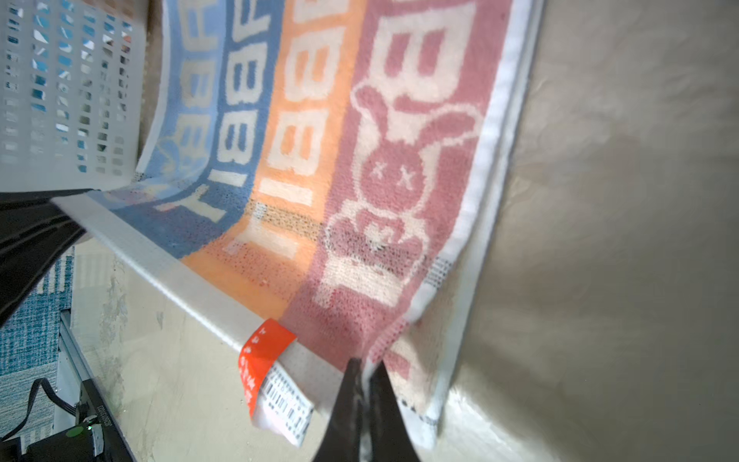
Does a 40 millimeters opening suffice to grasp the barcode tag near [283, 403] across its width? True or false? True
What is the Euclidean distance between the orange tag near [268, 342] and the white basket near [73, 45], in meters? 0.31 meters
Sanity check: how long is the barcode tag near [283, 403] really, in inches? 1 inch
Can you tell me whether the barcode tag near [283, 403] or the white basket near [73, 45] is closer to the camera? The barcode tag
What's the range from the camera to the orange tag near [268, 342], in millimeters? 108 millimeters
